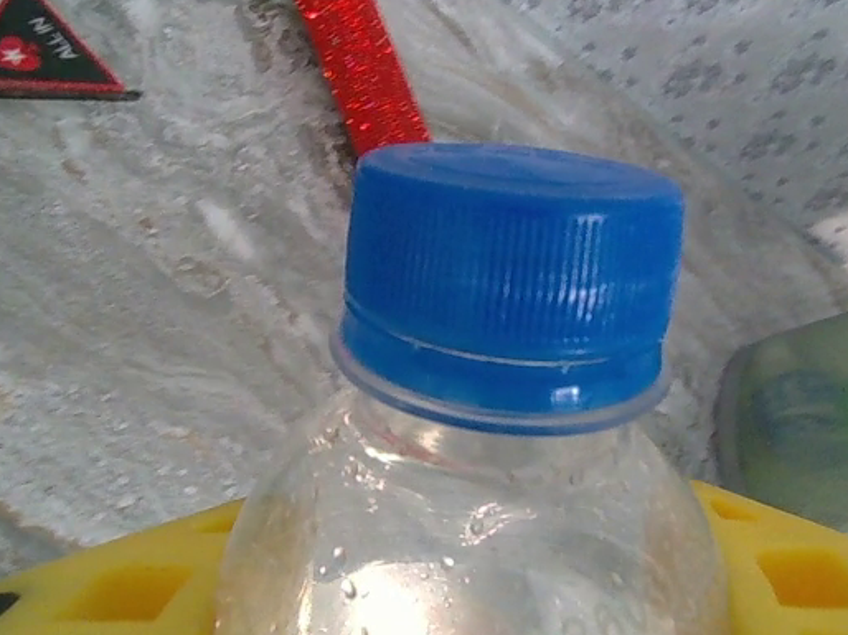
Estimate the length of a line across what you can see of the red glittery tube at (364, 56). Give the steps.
Real size ≈ 3.8 cm
Opposite edges: (323, 73), (392, 46)
Apparent size = √((392 - 323)² + (73 - 46)²) = 74 px
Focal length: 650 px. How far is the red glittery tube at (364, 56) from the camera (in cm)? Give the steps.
Distance = focal length · real size / apparent size = 650 · 3.8 / 74 = 33.4 cm
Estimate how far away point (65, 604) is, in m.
0.062
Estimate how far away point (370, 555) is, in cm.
6.4
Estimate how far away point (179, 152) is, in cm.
28.7
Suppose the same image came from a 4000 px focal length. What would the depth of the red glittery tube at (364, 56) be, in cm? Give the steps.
Distance = focal length · real size / apparent size = 4000 · 3.8 / 74 = 205.4 cm
